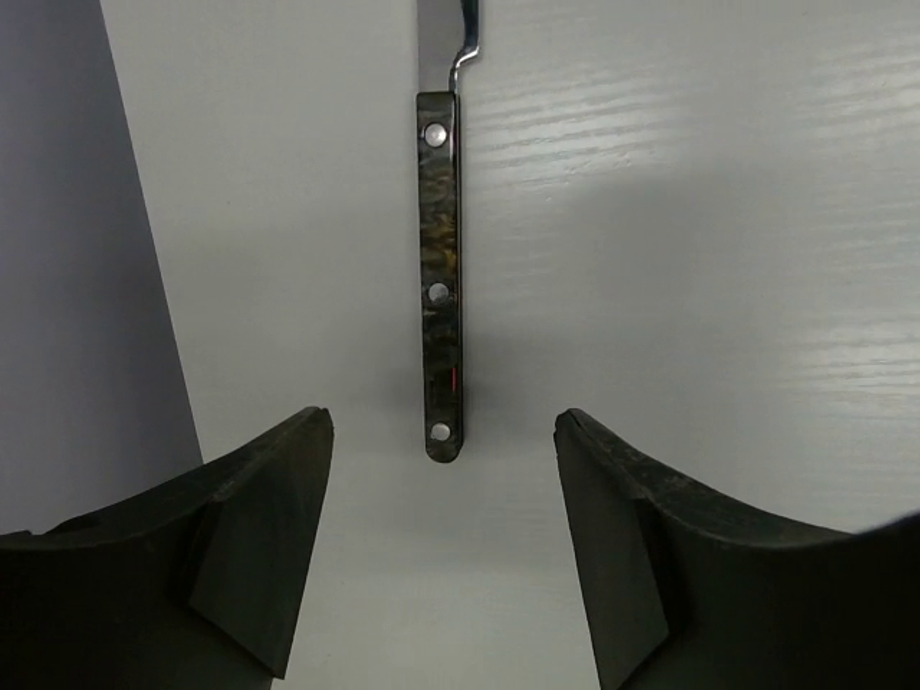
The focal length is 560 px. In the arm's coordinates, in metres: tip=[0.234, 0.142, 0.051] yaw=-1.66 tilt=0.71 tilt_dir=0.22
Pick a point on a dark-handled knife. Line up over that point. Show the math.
Dark-handled knife: pixel (439, 161)
Where the gripper would land: (474, 378)
Offset right in the picture ≈ -0.007 m
Offset up in the picture ≈ 0.067 m
Picture right, in the arm's axes = (cos(yaw), sin(yaw)) = (cos(-1.66), sin(-1.66)) = (-0.089, -0.996)
Picture up, in the arm's axes = (-sin(yaw), cos(yaw)) = (0.996, -0.089)
Move = offset right · picture right + offset up · picture up = -0.007 · (-0.089, -0.996) + 0.067 · (0.996, -0.089) = (0.067, 0.001) m
Goal = tip + move = (0.234, 0.142) + (0.067, 0.001) = (0.301, 0.143) m
Length of the move = √(0.067² + 0.001²) = 0.067 m
Lined up before the move (within 0.02 m)? 0.067 ≥ 0.02, so no
